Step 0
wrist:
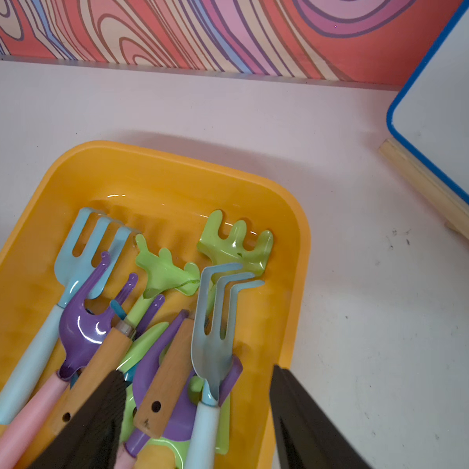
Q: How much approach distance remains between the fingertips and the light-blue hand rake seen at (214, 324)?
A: 0.102 m.
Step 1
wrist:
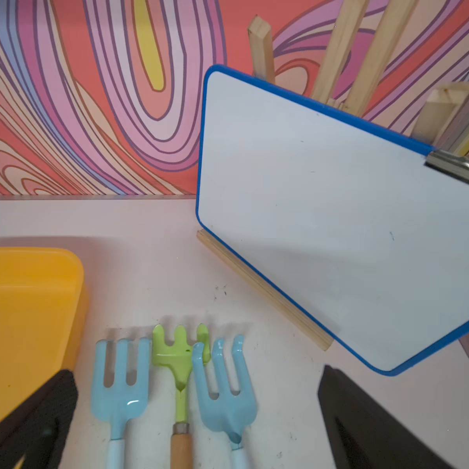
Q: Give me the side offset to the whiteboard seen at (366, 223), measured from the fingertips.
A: Right: 0.136 m.
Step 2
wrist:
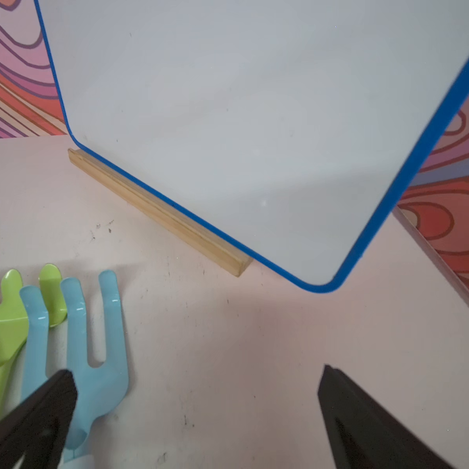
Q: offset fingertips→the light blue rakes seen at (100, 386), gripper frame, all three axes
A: Left: 0.065 m; down: 0.068 m; forward: 0.046 m.
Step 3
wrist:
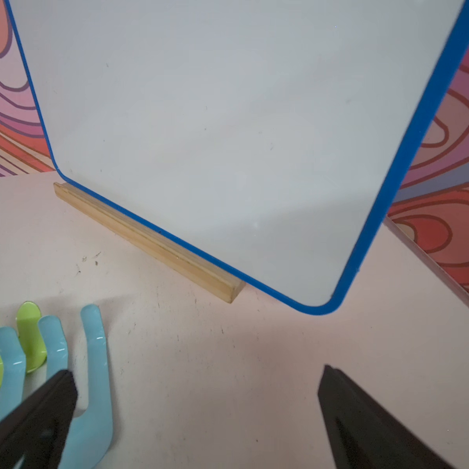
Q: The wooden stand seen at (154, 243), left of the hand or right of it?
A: Left.
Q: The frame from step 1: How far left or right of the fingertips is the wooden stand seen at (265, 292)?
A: Right: 0.080 m.
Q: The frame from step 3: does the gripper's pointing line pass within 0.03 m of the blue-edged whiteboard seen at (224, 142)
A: No.
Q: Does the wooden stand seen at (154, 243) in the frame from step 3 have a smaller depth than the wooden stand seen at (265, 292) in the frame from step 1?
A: Yes.
